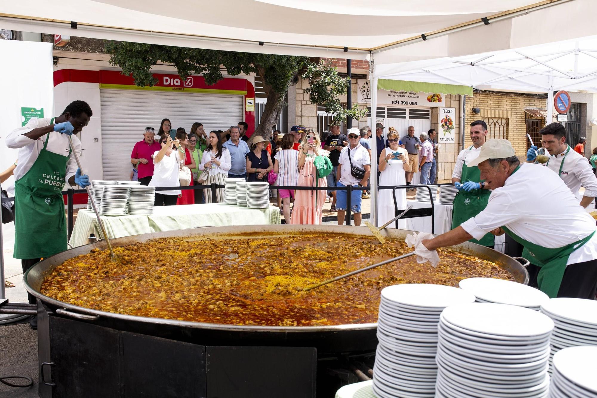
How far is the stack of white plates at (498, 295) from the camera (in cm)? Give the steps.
Endpoints: (458, 286), (549, 299)
Physical span: about 33.4 cm
Span in the image = sqrt((549 - 458)^2 + (299 - 286)^2) = 92 px
Focal length: about 480 px
Distance from the camera = focal length * physical span / span in the image = 480 * 33.4 / 92 = 174.3 cm
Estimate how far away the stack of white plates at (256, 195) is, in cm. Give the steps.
Endpoints: (257, 181), (257, 208)
Physical span: about 32.4 cm
Span in the image = 208 - 181 = 27 px
Distance from the camera = focal length * physical span / span in the image = 480 * 32.4 / 27 = 576.0 cm
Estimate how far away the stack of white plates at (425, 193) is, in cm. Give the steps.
Endpoints: (415, 193), (436, 193)
Physical span: about 29.9 cm
Span in the image = 436 - 415 = 21 px
Distance from the camera = focal length * physical span / span in the image = 480 * 29.9 / 21 = 683.4 cm
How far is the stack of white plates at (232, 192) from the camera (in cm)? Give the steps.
Endpoints: (234, 177), (234, 204)
Physical span: about 34.3 cm
Span in the image = 204 - 177 = 27 px
Distance from the camera = focal length * physical span / span in the image = 480 * 34.3 / 27 = 609.8 cm
